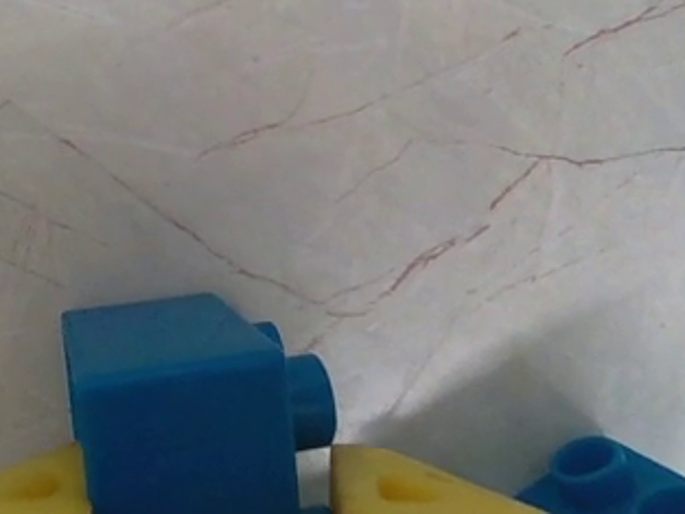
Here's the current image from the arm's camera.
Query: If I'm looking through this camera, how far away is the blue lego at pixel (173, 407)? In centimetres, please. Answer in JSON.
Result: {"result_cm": 7.5}
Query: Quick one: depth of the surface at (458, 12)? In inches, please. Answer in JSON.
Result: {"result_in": 4.5}
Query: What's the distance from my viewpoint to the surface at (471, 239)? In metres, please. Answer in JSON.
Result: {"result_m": 0.120}
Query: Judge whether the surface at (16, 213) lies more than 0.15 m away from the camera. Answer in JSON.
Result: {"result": false}
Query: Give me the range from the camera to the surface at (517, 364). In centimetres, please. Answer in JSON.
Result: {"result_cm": 12.5}
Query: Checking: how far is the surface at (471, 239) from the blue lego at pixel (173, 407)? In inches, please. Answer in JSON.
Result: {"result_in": 2.3}
